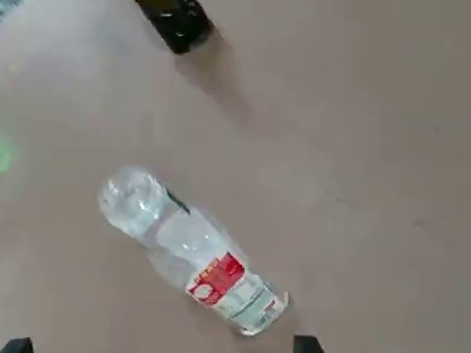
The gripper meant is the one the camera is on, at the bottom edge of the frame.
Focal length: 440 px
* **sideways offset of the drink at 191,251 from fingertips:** right by 0.008 m
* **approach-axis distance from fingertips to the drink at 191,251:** 0.144 m
